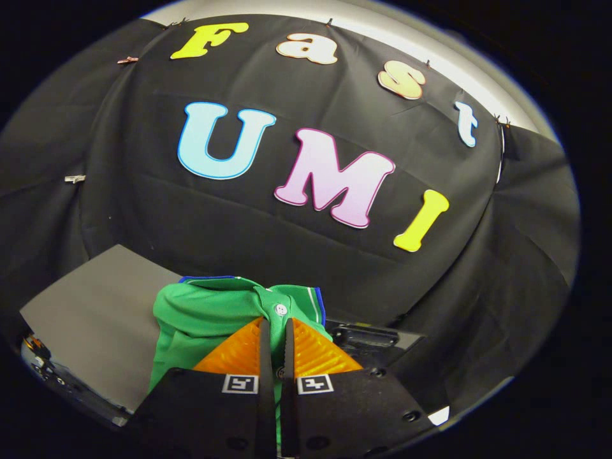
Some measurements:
Seen from the camera, the spot at pixel (422, 258) lies at a depth of 80.9 centimeters.
From the camera's viewpoint, the closer of the green shirt seen at (212, 319) and the black cloth wall seen at (250, 217) is the green shirt.
The distance from the camera to the spot at pixel (272, 276) is 79.3 centimeters.
The depth of the spot at pixel (194, 212) is 69.3 centimeters.
